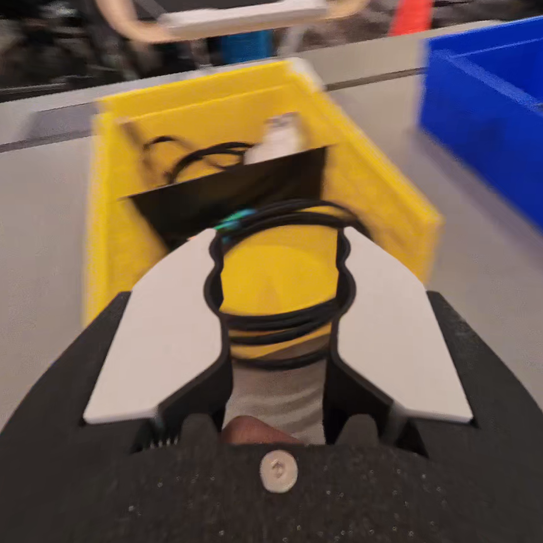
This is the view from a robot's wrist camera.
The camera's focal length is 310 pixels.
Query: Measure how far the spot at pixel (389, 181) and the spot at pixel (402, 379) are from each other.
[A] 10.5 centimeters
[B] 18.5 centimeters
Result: [B]
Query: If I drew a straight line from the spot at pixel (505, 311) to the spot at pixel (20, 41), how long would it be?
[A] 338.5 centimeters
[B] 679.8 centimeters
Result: [A]
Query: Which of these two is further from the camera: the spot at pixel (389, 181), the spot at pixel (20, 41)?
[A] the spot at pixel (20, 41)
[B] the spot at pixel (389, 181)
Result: [A]
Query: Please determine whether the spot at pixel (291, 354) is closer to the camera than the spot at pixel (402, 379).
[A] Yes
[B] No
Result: [B]
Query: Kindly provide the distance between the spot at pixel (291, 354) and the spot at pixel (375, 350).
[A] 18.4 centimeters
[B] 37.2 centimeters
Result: [A]
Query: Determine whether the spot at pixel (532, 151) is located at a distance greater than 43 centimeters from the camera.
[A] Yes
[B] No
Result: [B]
